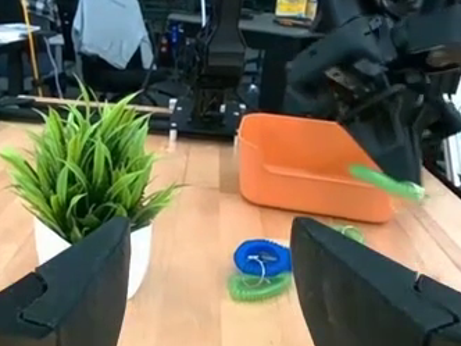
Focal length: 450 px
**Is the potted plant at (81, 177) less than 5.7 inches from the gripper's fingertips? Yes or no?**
No.

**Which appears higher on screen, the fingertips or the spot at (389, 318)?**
The fingertips.

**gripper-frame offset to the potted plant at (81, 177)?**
2.8 inches left, 2.1 inches down, 6.9 inches forward.

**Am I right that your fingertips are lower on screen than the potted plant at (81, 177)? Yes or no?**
Yes.

